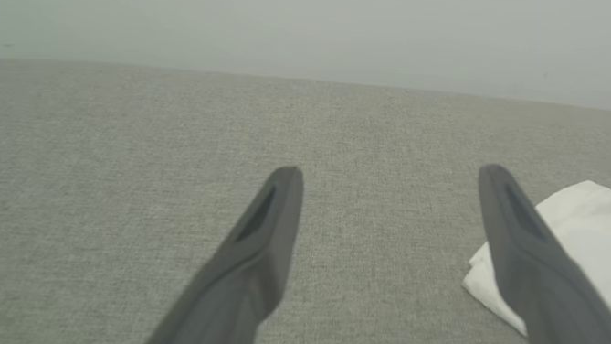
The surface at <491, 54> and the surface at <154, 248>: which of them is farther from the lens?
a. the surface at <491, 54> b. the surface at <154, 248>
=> a
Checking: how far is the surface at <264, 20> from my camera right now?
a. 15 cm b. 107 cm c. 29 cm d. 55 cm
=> d
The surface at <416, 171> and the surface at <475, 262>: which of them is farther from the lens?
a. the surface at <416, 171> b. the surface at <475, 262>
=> a
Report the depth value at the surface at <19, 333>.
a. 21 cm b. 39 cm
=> a
